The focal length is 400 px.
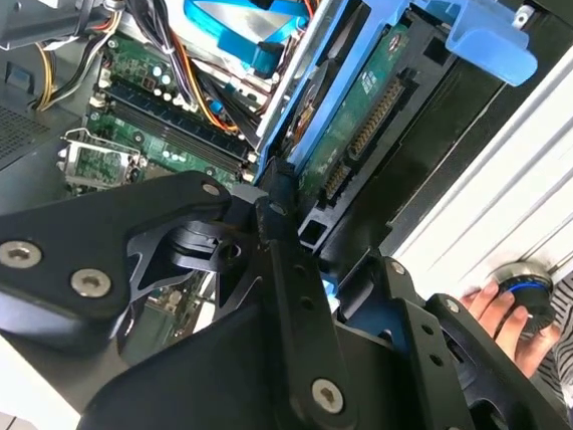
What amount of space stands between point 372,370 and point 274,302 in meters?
0.026

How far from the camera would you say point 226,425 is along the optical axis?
61 millimetres

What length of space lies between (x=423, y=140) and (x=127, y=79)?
31.7 cm

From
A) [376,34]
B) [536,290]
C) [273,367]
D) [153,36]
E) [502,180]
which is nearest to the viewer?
[273,367]

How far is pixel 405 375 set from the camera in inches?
3.28

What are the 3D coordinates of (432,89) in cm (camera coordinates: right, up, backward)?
(4.0, 3.5, -11.0)

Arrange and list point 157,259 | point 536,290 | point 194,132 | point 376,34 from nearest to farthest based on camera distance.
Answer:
point 157,259
point 376,34
point 194,132
point 536,290

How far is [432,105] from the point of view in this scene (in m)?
0.112

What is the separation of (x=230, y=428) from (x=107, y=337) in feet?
0.087

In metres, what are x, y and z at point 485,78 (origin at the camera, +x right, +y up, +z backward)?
(0.054, 0.037, -0.107)

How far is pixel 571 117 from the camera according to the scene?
1.171 ft

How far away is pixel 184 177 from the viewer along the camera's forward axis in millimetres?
112

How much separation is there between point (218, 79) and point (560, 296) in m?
0.525

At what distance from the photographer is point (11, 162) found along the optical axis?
304 millimetres

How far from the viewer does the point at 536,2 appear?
0.167m

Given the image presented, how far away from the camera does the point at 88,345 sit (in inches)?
2.63

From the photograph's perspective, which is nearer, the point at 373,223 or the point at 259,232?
the point at 259,232

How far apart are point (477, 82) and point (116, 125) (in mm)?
350

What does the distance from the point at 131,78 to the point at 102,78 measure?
0.025 metres

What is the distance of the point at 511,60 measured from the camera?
97mm

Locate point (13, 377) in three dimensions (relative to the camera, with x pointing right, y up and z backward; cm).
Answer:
(-4.6, -2.7, -6.5)

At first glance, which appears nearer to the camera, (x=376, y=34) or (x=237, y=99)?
(x=376, y=34)

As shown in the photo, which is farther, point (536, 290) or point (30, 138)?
point (536, 290)
